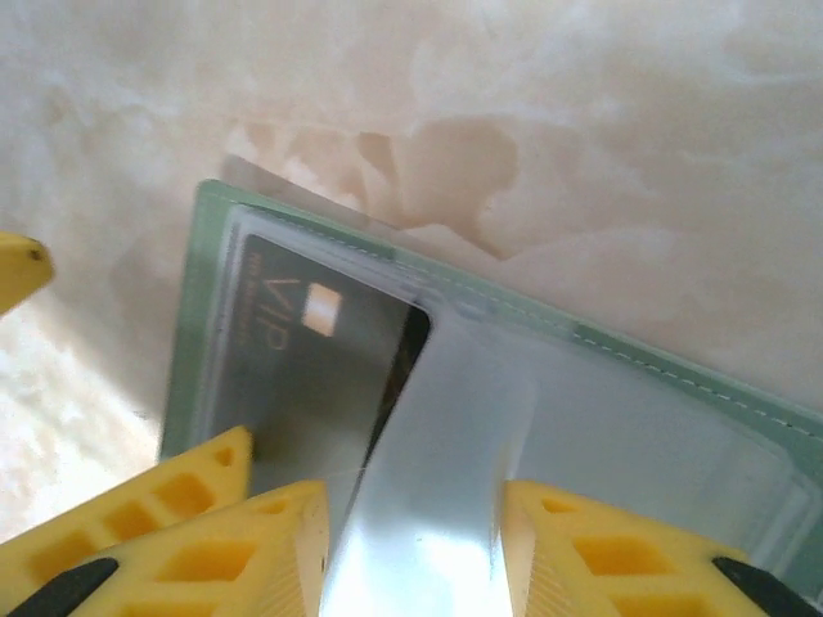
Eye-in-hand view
- Is the pixel column number of the card holder located at <670, 413> lower than that of the image's centre column?
- no
- Say someone nudges the card holder located at <670, 413> straight away from the middle of the picture. Would it slide right or left?
- right
